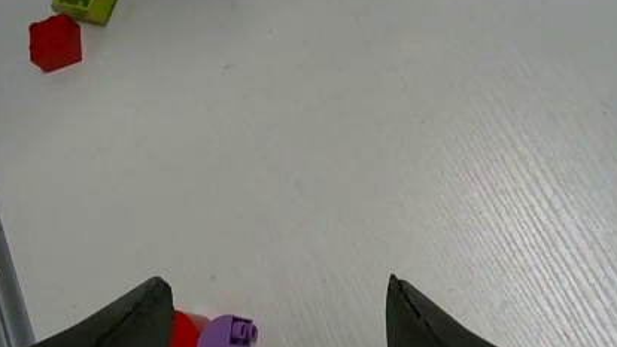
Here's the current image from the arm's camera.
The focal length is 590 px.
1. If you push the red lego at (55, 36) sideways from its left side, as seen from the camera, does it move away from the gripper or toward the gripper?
Toward the gripper
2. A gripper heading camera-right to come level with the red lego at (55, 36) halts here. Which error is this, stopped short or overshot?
Overshot
